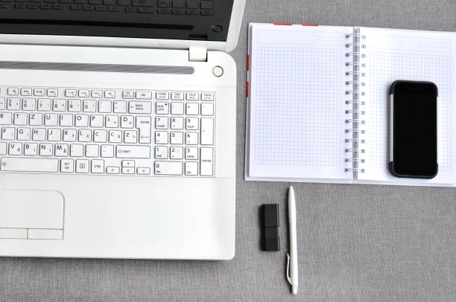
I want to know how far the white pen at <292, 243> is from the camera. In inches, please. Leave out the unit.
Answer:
30.6
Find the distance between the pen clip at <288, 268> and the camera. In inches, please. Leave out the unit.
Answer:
30.8
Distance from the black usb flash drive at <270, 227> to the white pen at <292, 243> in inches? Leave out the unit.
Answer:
1.4
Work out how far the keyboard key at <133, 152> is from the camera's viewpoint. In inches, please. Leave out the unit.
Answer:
29.4
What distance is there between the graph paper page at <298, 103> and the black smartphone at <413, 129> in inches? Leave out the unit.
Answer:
6.1
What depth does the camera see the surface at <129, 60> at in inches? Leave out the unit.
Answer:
30.1
